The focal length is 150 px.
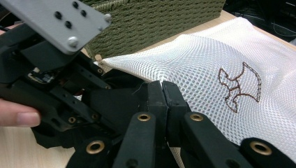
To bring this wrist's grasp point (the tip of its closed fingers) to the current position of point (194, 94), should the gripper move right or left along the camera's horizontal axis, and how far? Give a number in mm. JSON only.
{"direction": "right", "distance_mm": 43}

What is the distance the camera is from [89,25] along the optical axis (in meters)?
0.109

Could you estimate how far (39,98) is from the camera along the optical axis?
4.57 inches

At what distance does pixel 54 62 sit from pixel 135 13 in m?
0.207

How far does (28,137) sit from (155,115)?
248mm

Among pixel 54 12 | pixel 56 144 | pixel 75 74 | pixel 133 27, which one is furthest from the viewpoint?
pixel 133 27

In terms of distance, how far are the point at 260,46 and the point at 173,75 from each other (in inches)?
11.59

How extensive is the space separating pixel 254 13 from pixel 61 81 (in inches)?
69.55

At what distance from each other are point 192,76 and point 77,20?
12.7 cm

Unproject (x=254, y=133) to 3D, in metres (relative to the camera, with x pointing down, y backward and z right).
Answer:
(0.064, -0.196, 0.139)

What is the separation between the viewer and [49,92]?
12.5 cm

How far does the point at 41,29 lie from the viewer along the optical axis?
82 mm

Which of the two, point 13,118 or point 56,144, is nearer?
point 13,118

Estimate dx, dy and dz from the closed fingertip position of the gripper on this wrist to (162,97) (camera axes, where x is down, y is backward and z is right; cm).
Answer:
(0.1, 2.6, 0.0)

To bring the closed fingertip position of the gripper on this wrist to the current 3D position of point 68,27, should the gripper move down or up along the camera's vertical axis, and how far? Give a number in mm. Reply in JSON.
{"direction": "up", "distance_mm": 42}

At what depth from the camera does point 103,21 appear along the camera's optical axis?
12.3cm

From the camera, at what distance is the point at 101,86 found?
6.46 inches

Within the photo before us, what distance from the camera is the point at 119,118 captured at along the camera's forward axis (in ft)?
0.469

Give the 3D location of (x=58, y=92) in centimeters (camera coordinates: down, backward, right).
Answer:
(0.8, -13.0, -7.6)

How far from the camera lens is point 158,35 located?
347 millimetres

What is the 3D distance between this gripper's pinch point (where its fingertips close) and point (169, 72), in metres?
0.056

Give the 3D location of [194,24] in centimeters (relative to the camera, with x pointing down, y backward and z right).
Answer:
(-15.5, -39.3, 12.3)

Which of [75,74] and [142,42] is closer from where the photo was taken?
[75,74]

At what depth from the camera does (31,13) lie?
8.0 centimetres

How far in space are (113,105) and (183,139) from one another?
9.5cm

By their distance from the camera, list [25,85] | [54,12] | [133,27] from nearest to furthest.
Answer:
1. [54,12]
2. [25,85]
3. [133,27]

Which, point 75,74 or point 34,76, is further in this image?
point 75,74
